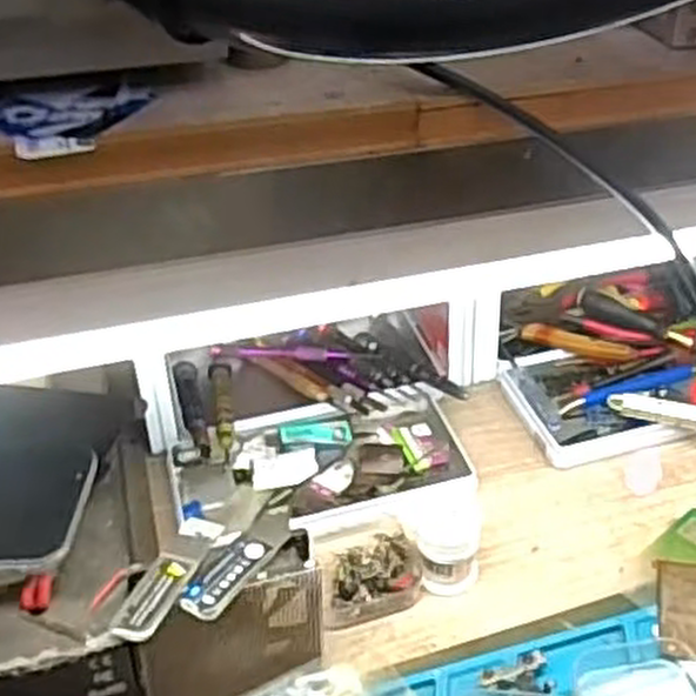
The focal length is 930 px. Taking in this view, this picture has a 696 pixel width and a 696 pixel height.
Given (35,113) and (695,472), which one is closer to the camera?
(35,113)

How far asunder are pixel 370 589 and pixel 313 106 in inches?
11.53

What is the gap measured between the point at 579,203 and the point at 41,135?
18.5 cm

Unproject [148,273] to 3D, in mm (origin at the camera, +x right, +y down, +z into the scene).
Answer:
(-66, -25, 319)

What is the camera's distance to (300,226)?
326 mm

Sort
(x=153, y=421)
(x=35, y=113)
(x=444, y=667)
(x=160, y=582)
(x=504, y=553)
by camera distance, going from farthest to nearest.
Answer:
(x=153, y=421), (x=504, y=553), (x=444, y=667), (x=160, y=582), (x=35, y=113)

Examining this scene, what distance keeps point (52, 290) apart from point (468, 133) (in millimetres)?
146

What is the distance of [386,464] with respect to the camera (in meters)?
0.597

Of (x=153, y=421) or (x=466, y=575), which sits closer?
(x=466, y=575)

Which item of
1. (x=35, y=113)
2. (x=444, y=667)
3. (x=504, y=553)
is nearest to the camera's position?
(x=35, y=113)

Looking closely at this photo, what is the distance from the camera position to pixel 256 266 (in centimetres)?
32.9

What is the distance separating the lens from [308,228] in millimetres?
328

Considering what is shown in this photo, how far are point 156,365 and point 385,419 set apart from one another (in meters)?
0.152

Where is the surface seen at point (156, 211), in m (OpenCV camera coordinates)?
(-0.061, -0.044, 0.305)

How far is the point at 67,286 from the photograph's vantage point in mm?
310

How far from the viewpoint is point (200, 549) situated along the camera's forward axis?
0.425 meters

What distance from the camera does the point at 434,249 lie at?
1.119ft

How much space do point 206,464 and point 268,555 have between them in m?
0.187

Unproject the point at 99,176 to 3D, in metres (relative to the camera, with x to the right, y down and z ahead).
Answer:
(-0.074, -0.052, 0.284)

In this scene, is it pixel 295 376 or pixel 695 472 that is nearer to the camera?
pixel 695 472

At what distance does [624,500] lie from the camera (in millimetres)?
567

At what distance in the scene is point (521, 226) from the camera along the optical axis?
1.118ft

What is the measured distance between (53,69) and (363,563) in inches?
12.28
